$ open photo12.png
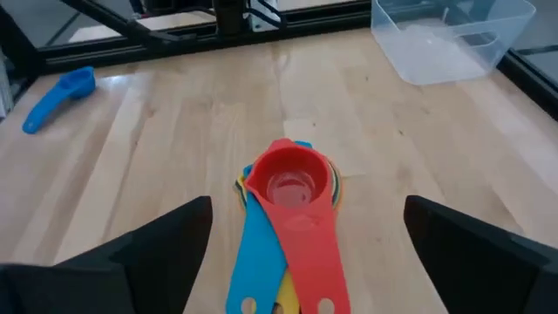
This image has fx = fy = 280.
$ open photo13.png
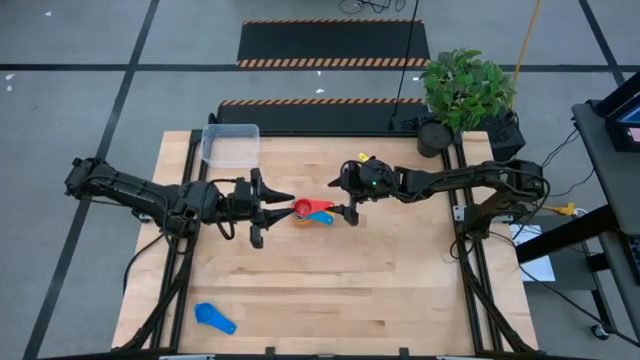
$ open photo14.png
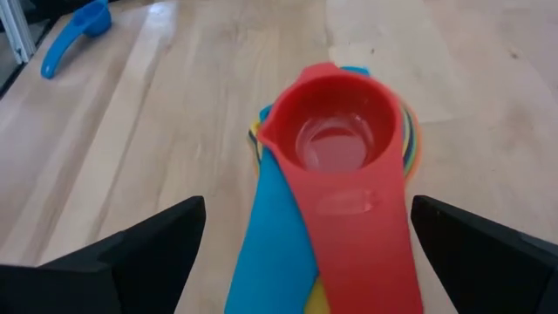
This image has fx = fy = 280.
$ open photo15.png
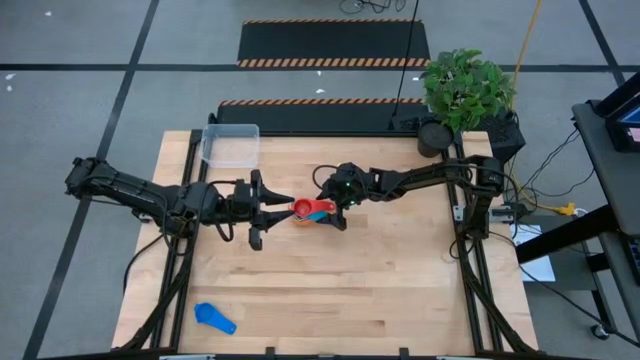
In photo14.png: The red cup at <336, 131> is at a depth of 146 mm.
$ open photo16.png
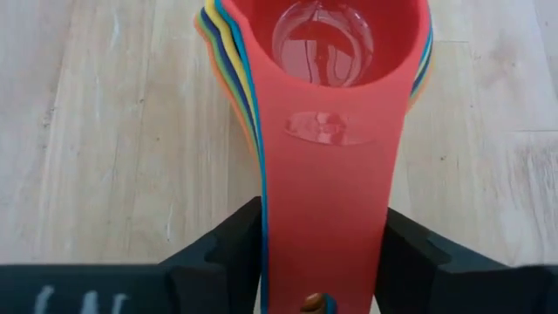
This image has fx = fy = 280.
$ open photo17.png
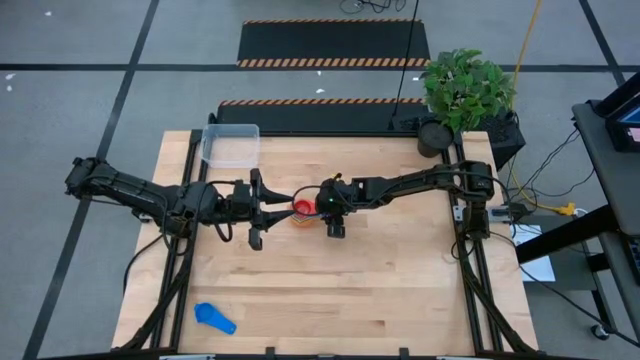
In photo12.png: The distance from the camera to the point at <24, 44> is 455 mm.
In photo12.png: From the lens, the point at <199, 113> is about 376 mm away.
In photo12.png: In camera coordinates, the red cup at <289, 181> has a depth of 227 mm.
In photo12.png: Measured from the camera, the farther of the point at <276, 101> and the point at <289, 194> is the point at <276, 101>.
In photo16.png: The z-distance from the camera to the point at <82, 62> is 150 mm.
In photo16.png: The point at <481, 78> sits 160 mm from the camera.
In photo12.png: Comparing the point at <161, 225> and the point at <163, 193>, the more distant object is the point at <163, 193>.
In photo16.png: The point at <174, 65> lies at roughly 153 mm from the camera.
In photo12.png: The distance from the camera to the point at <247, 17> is 471 mm.
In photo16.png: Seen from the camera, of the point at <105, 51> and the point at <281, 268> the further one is the point at <105, 51>.
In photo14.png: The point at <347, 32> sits 258 mm from the camera.
